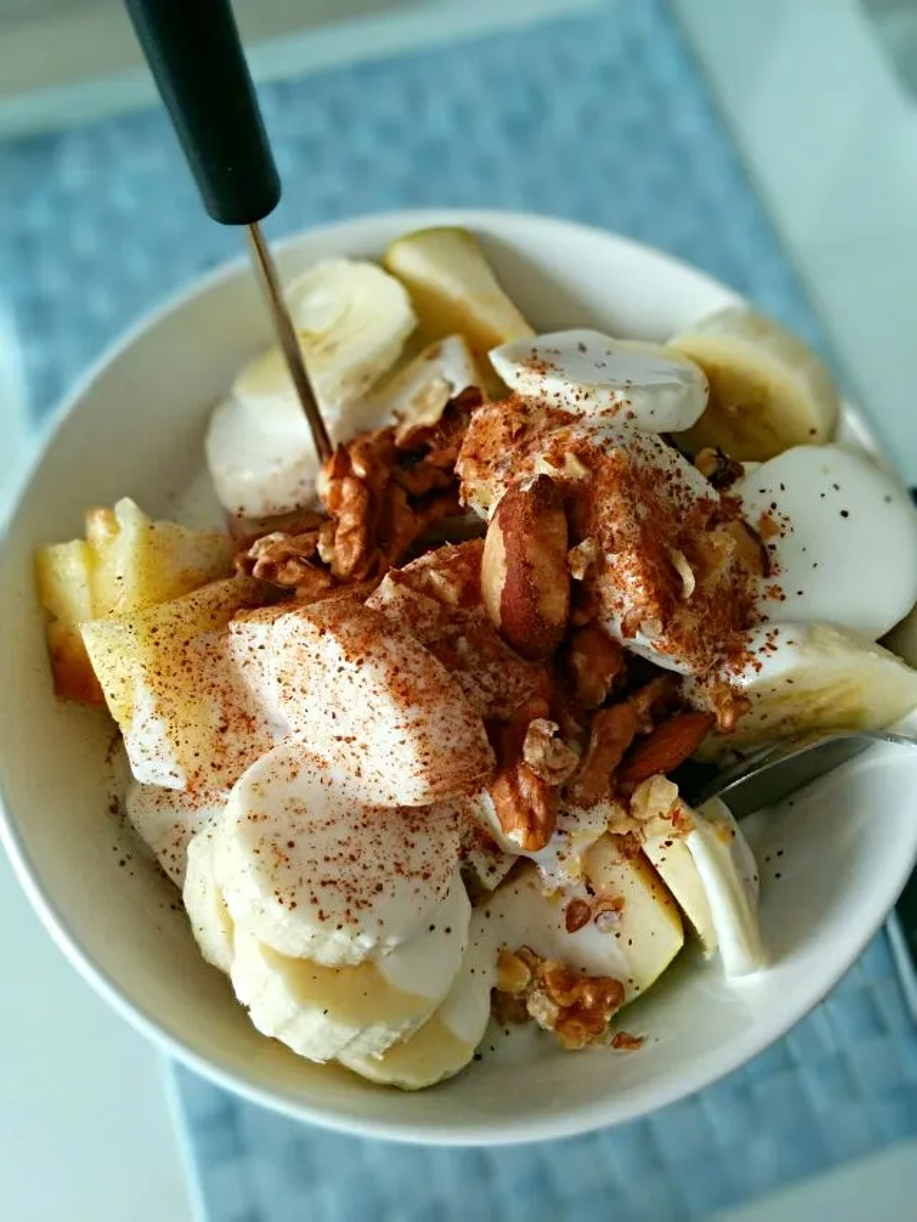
Give the depth of the metal utensil shaft at [288, 338] relative to the camera. Roughly is fine. about 32 cm
Give the depth of the apple slice at [181, 688] relative to the camera. Roughly is fine. about 30 cm
